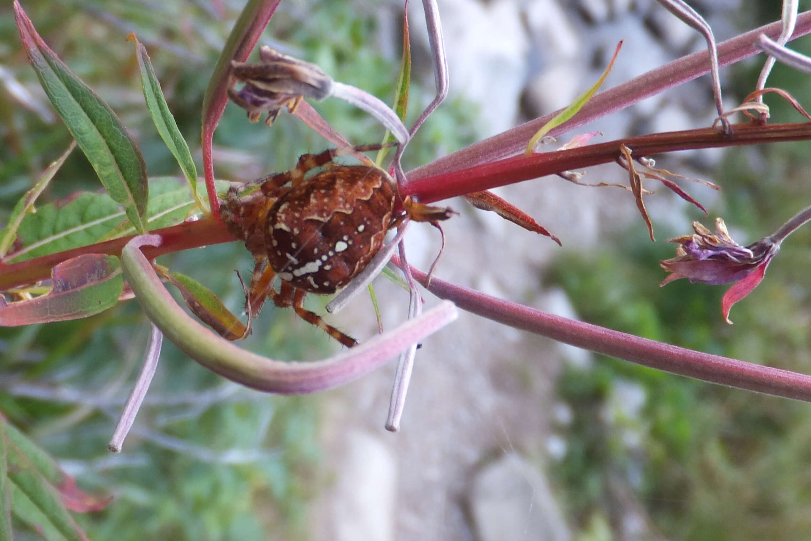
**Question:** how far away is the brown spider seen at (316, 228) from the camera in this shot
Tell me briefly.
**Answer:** It's roughly 0.079 meters from the lens.

